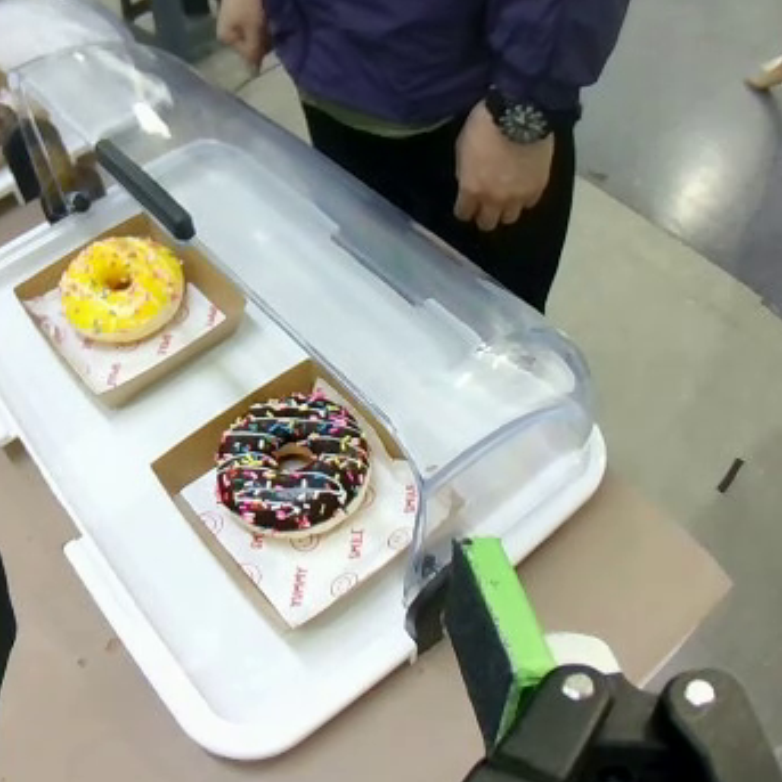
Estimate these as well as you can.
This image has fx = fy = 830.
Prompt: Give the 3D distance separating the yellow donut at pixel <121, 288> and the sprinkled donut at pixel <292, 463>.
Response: The sprinkled donut at pixel <292, 463> lies at a distance from the yellow donut at pixel <121, 288> of about 22.0 cm.

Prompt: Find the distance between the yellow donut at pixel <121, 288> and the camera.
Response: The z-distance from the camera to the yellow donut at pixel <121, 288> is 62.8 cm.

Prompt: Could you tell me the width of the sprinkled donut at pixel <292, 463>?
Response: Width-wise, the sprinkled donut at pixel <292, 463> comes in at 9.0 cm.

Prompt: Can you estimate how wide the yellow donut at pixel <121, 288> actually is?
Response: In reality, the yellow donut at pixel <121, 288> is 9.4 cm wide.

